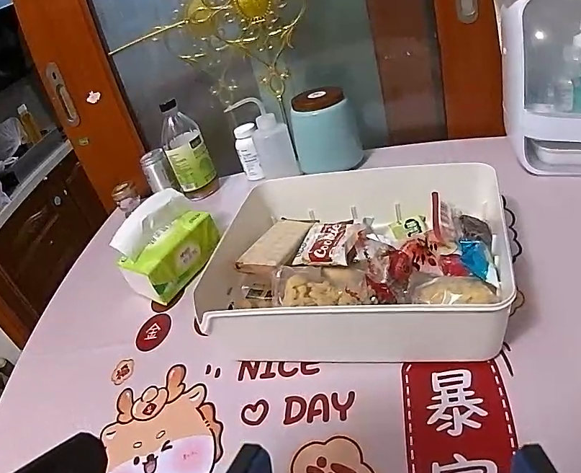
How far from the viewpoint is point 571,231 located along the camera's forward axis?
487 millimetres

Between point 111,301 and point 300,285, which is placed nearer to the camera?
point 300,285

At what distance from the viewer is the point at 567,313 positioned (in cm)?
39.1

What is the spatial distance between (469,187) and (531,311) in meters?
0.183

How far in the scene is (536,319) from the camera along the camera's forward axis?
1.304 ft

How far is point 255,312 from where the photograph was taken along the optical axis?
401mm

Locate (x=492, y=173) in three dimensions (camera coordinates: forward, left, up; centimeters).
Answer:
(48.4, -23.4, 8.3)

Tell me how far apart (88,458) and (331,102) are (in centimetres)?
65.1

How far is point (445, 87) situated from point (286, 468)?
674 mm

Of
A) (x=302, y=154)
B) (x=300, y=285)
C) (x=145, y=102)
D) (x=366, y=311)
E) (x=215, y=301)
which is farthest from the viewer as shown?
(x=145, y=102)

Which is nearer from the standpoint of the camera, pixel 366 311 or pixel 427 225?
pixel 366 311

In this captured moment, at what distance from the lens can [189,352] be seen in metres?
0.514

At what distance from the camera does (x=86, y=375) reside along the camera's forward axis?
1.795 feet

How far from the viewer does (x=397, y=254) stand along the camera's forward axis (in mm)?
430

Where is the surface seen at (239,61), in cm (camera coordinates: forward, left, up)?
(78.7, 10.8, 33.1)

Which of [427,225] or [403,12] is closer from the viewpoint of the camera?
[427,225]

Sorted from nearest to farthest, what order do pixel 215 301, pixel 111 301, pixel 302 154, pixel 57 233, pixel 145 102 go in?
pixel 215 301 < pixel 111 301 < pixel 302 154 < pixel 145 102 < pixel 57 233

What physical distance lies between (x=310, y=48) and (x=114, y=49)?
0.389 m

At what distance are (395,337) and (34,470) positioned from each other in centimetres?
32.7

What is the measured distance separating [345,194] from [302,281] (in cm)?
18.7

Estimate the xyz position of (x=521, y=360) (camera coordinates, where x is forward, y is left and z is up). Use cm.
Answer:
(36.5, -21.9, -11.4)

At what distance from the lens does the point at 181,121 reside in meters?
0.776

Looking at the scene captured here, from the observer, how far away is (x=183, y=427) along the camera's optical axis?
0.427 meters
